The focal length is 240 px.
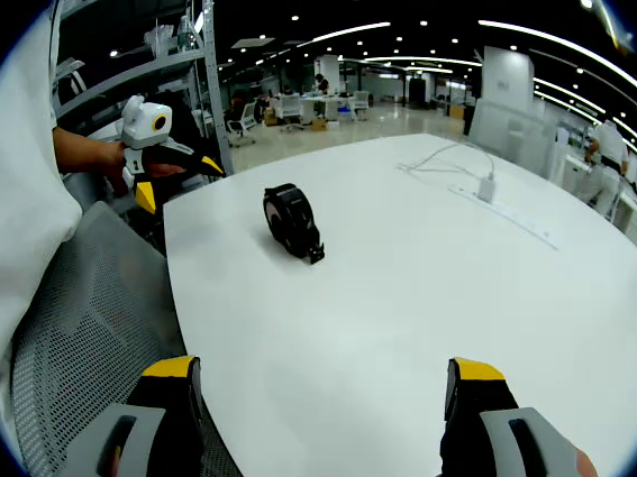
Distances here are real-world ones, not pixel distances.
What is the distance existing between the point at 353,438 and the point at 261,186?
1.640 ft

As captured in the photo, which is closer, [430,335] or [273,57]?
[430,335]

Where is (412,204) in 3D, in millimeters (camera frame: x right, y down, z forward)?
(169, -61, 403)

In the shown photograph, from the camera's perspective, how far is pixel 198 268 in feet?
1.016

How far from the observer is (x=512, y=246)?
294 mm

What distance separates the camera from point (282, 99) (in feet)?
13.393

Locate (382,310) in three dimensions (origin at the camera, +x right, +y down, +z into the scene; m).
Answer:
(0.067, 0.076, 0.237)

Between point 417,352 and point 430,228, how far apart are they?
212 millimetres

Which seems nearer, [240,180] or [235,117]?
[240,180]

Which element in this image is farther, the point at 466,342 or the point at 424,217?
the point at 424,217

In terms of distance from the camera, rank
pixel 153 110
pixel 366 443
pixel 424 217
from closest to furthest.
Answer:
pixel 366 443
pixel 153 110
pixel 424 217

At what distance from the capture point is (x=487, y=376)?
72mm

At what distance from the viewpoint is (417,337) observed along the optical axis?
206 mm

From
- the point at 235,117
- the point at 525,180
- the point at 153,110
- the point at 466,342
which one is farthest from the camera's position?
the point at 235,117

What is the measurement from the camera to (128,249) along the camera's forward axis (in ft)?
0.876

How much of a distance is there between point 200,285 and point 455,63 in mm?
6207

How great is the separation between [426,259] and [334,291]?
0.132m

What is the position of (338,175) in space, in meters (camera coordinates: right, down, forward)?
(0.044, -0.140, 0.516)

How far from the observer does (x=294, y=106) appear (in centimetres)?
416.2

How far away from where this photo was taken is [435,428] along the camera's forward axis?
0.430 feet

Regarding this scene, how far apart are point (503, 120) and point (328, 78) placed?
516.7 cm

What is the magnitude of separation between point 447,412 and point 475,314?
0.189 m

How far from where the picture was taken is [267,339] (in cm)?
21.7
